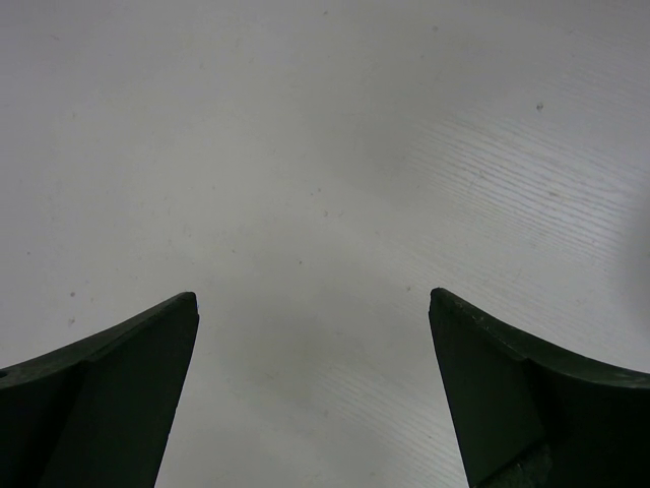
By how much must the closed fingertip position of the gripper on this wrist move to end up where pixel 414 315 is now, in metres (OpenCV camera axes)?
(0.069, 0.031, 0.144)

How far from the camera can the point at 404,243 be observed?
0.294 meters

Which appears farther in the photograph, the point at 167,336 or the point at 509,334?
the point at 167,336

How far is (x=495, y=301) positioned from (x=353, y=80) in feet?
0.627

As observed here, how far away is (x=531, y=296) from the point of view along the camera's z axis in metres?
0.271

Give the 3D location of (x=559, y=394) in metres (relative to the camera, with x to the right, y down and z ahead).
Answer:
(0.039, 0.025, 0.067)

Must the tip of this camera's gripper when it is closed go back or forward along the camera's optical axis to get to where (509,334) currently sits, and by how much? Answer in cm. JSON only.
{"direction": "back", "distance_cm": 5.1}

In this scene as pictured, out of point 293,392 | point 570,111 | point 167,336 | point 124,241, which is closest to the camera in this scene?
point 167,336

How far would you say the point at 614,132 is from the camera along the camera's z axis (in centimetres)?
25.5

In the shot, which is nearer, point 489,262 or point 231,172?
point 489,262

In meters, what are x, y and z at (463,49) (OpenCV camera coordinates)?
(0.096, -0.139, 0.280)

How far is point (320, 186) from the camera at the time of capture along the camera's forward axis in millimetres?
311

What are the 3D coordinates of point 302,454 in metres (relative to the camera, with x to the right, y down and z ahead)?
(-0.020, 0.167, 0.321)

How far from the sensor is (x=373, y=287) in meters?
0.301

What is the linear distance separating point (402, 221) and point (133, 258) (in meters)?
0.244

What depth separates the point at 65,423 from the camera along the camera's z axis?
74 mm

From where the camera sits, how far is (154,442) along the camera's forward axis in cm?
11.2

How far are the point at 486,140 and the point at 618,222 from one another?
0.322ft

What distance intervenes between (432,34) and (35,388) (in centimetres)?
30.7

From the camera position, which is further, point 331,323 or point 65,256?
point 65,256

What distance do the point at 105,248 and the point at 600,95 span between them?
16.35 inches

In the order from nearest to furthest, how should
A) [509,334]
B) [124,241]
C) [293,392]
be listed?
[509,334]
[293,392]
[124,241]

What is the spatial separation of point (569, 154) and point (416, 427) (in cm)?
21.8

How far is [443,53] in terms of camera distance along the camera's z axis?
28.3 cm

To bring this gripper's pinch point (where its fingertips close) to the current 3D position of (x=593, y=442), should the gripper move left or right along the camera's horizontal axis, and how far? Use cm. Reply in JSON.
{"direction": "right", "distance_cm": 4.5}

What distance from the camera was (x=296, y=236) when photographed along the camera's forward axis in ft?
1.044

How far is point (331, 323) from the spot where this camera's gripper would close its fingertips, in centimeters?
16.7
